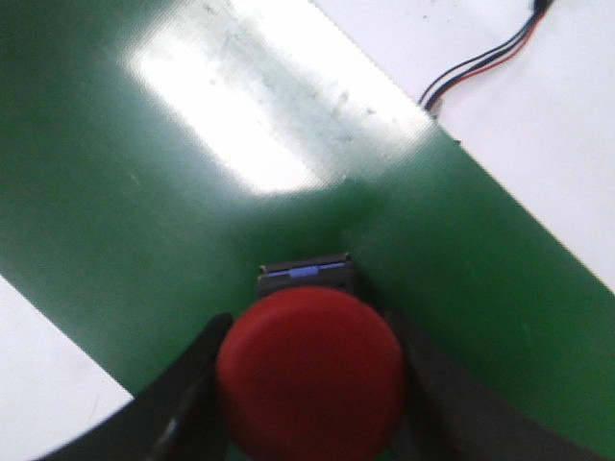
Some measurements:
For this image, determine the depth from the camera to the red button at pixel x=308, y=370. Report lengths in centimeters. 8.2 centimeters
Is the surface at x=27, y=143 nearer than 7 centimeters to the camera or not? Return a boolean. False
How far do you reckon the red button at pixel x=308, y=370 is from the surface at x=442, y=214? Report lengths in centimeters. 10.8 centimeters
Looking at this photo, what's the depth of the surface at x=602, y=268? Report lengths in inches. 9.7 inches
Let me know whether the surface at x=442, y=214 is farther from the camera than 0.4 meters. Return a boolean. False
